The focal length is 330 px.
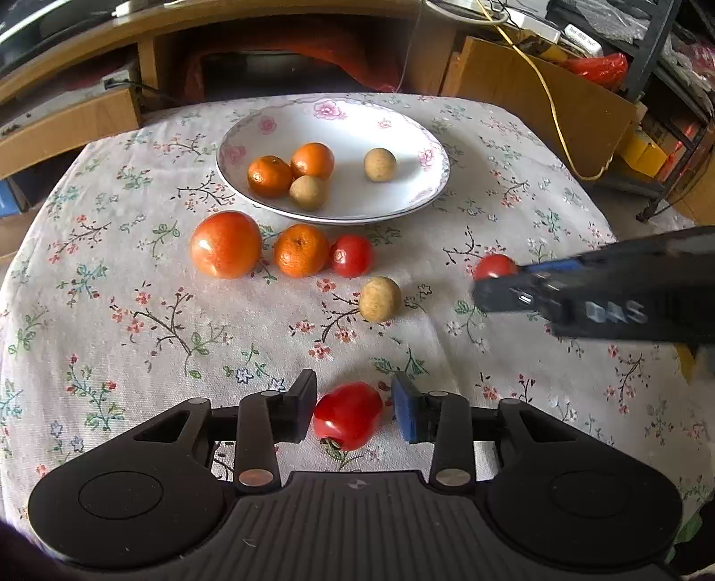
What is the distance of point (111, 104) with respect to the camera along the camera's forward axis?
9.71 inches

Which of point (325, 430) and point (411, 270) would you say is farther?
point (411, 270)

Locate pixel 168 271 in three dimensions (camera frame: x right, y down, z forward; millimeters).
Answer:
(-122, -19, 193)

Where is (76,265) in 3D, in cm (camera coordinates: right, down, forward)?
(-20.5, -2.6, 17.9)

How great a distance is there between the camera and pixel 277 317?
18.9 cm

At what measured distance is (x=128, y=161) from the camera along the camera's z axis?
0.825 ft

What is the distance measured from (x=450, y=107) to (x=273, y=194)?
11.38 inches

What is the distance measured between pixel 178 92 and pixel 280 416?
44.0cm

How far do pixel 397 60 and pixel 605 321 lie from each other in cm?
61.1

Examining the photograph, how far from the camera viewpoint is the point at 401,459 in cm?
15.4

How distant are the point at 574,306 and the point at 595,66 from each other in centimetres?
55.8

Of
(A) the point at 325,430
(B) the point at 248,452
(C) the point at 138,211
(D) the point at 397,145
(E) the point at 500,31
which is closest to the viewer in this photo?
(B) the point at 248,452

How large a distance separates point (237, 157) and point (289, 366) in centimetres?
16.9

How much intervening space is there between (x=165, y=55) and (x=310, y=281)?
0.37m

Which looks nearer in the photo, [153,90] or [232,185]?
[232,185]

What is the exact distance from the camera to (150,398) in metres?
0.15

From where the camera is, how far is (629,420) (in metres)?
0.17

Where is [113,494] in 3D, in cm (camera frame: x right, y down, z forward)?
(-4.8, 3.9, 4.5)

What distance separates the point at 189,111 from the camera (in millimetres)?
316

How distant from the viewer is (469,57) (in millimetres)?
335

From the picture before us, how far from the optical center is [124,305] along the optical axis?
0.569 ft

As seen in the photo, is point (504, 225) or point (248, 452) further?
point (504, 225)

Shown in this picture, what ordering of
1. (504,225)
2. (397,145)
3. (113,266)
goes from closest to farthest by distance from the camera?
(113,266)
(504,225)
(397,145)
